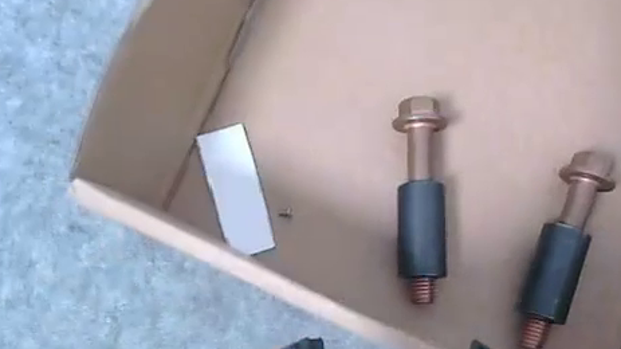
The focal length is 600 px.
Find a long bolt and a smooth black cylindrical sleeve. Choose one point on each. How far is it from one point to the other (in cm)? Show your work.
Long bolt: at (589, 175), depth ≈ 22.0 cm
Smooth black cylindrical sleeve: at (421, 238), depth ≈ 21.8 cm
Gap across the image ≈ 6.5 cm
Depth gap = 22.0 - 21.8 = 0.2 cm
Total distance = √(gap across the image² + depth gap²) = √(6.5² + 0.2²) = 6.5 cm
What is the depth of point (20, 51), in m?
0.240
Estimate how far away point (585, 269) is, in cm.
23.0
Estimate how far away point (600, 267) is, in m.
0.230
